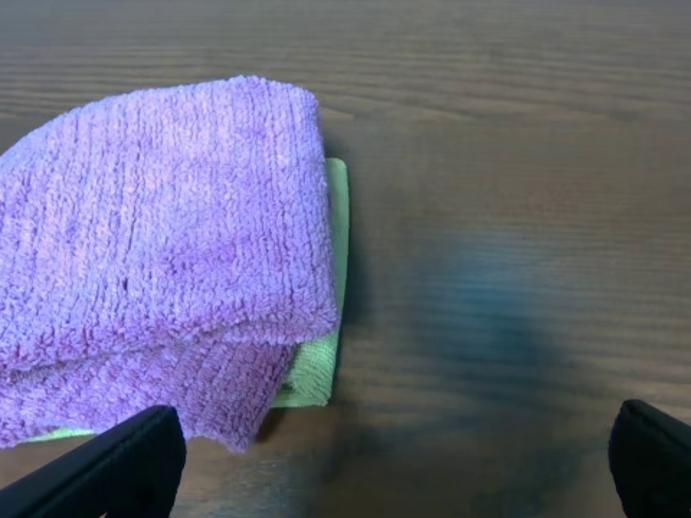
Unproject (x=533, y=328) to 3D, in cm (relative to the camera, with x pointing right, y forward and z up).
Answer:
(8.5, 20.3, -3.1)

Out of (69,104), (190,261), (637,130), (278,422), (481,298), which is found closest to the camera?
(190,261)

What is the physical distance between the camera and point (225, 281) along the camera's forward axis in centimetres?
16.0

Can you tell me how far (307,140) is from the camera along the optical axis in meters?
0.20

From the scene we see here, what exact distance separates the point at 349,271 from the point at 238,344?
0.08 meters

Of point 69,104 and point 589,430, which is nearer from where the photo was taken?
point 589,430

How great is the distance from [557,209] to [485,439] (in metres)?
0.13

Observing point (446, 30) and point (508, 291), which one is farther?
point (446, 30)

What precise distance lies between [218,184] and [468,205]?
13.0cm

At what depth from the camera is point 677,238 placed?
0.22m

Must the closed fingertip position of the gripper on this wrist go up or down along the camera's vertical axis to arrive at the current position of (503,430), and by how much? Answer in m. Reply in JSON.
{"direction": "down", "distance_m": 0.035}

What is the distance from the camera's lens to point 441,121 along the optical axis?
0.937 feet

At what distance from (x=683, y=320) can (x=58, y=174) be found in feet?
0.91

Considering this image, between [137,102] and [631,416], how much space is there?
225mm

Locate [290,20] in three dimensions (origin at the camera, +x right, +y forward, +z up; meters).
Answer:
(-0.042, 0.365, 0.184)

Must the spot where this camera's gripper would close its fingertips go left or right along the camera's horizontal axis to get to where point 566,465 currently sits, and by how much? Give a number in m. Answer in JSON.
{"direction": "right", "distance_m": 0.077}

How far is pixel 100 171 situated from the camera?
7.89 inches

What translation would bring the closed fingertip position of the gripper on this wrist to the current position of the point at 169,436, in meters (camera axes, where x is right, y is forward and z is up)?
(-0.042, 0.000, -0.001)

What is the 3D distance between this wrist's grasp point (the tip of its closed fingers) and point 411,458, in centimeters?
9.7

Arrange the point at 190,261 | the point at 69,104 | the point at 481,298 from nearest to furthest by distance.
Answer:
the point at 190,261 < the point at 481,298 < the point at 69,104

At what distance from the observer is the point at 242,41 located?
35.4 cm

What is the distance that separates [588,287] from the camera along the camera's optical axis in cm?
21.2

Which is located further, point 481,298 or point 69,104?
point 69,104

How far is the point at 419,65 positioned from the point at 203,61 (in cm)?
15.4

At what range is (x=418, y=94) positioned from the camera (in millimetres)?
302

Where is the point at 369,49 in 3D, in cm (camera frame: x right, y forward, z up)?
(1.8, 33.4, 15.0)

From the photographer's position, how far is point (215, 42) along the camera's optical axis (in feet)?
1.17
